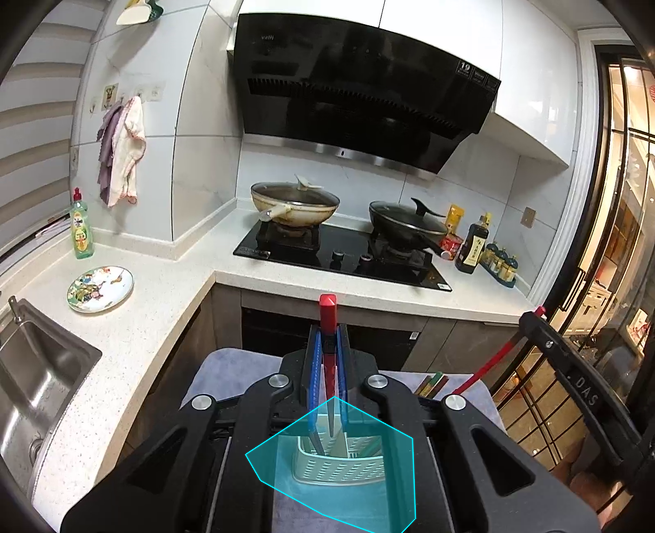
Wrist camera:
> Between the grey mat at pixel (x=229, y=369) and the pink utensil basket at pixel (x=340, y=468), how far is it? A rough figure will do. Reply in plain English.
0.31 m
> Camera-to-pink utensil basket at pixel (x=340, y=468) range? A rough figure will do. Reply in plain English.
Somewhere near 0.25 m.
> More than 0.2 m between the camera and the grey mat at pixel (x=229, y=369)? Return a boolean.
true
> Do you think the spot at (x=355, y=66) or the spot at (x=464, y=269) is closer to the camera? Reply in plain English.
Closer: the spot at (x=355, y=66)
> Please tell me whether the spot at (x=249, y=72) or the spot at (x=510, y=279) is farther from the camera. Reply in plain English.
That would be the spot at (x=510, y=279).
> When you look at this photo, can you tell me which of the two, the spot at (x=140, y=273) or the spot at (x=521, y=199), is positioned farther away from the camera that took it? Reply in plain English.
the spot at (x=521, y=199)
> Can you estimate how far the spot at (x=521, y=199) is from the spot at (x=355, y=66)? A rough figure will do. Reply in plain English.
approx 1.08 m
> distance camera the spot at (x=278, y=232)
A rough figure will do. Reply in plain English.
About 0.92 m.
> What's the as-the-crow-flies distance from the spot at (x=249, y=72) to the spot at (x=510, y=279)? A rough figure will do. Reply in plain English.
Estimated: 1.40 m.
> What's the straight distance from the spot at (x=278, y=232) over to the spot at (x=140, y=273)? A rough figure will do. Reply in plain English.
roughly 0.51 m
